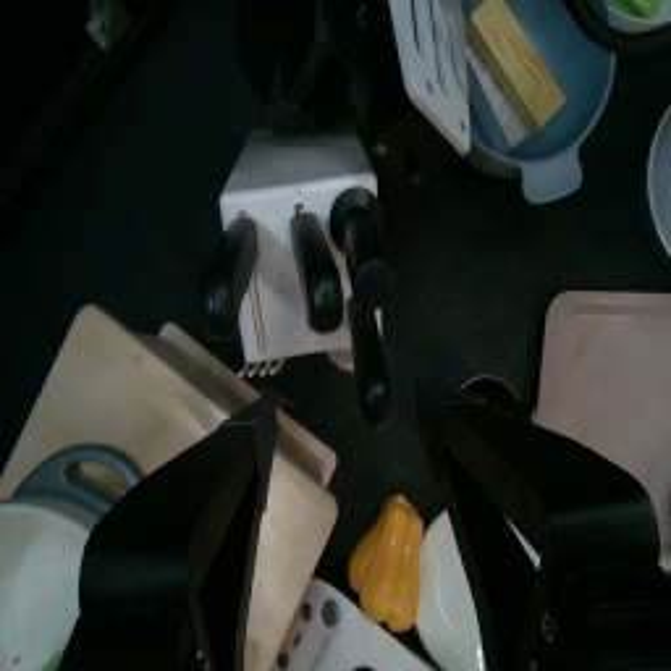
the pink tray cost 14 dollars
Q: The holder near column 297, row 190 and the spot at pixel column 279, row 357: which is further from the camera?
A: The spot at pixel column 279, row 357.
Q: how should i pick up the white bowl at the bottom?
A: gently, by the rim
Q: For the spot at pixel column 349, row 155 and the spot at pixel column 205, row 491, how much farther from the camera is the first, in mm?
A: Approximately 113 mm.
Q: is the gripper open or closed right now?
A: it's open
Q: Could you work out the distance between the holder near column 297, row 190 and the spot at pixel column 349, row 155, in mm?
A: Approximately 36 mm.
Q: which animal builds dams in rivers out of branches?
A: a beaver
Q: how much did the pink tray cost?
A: the pink tray cost 14 dollars.
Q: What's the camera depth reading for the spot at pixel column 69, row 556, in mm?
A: Approximately 194 mm.
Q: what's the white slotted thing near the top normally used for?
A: flipping or lifting food
